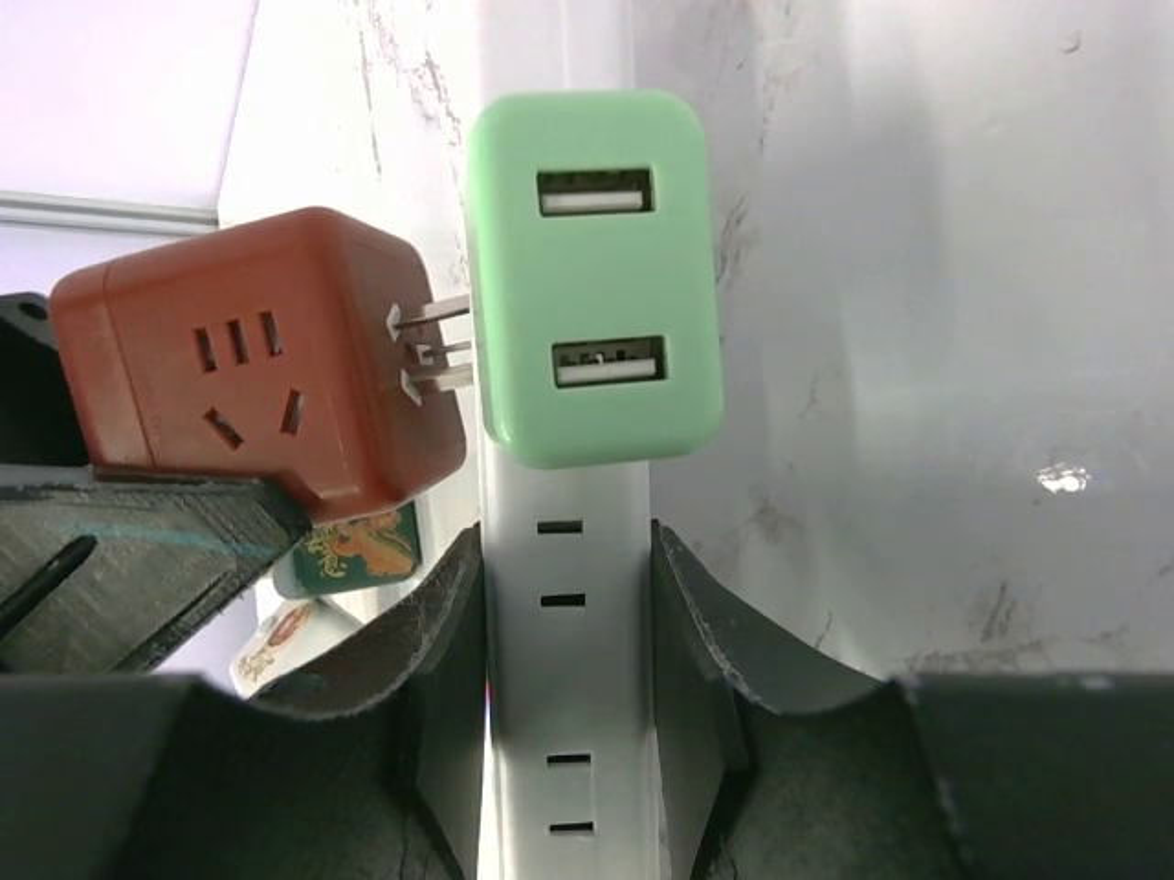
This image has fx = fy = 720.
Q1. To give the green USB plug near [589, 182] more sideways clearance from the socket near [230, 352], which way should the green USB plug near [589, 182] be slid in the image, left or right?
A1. right

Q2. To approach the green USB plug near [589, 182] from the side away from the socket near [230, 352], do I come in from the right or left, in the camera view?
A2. right

